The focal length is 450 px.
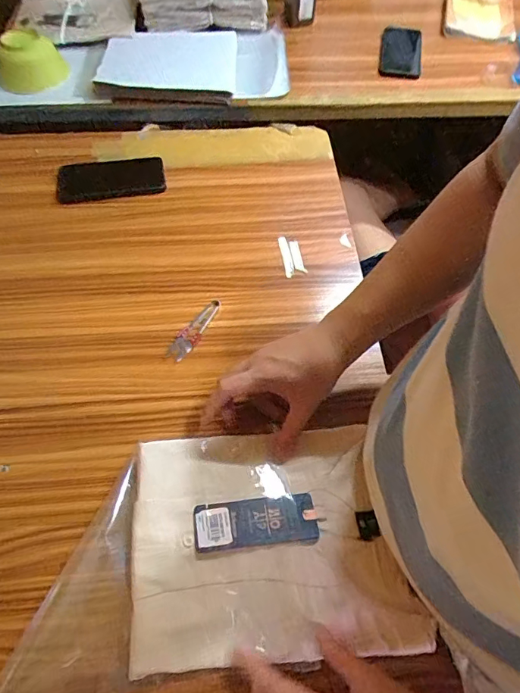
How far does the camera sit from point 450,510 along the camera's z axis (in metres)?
0.30

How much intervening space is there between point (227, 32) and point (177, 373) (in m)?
0.79

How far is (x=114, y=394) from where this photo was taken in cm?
53.9

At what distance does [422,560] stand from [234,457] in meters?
0.21

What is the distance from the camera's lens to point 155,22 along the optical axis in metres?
0.95

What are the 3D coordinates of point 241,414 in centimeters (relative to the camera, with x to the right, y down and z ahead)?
(-2.2, 8.0, 52.3)

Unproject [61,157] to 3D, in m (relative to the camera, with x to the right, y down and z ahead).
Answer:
(-0.333, -0.317, 0.750)

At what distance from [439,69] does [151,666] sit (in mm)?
1098

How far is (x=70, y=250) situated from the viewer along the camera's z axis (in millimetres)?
653

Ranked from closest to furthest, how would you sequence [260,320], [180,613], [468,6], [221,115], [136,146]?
[180,613]
[260,320]
[136,146]
[221,115]
[468,6]

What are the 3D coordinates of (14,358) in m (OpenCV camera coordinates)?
(-0.309, 0.016, 0.558)

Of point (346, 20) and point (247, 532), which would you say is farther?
point (346, 20)

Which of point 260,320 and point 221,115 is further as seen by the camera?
point 221,115

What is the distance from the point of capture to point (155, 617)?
0.39m

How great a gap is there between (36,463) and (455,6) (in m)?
1.20

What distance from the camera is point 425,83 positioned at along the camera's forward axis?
914mm

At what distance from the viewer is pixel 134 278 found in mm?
630

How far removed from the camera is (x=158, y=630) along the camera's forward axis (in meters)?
0.39

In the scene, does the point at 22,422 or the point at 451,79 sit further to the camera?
the point at 451,79

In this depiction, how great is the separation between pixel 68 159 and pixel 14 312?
0.30 meters

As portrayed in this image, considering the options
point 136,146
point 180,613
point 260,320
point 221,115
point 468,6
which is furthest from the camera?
point 468,6

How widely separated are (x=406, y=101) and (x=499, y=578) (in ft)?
2.94

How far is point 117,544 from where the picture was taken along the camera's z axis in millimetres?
448
